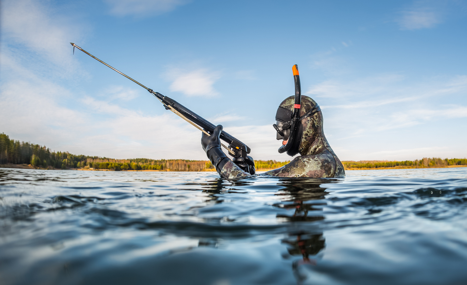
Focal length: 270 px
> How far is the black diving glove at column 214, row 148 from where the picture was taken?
Approximately 133 cm
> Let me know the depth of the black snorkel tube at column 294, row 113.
Approximately 122 cm
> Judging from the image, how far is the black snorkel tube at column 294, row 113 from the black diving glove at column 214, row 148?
Approximately 42 cm
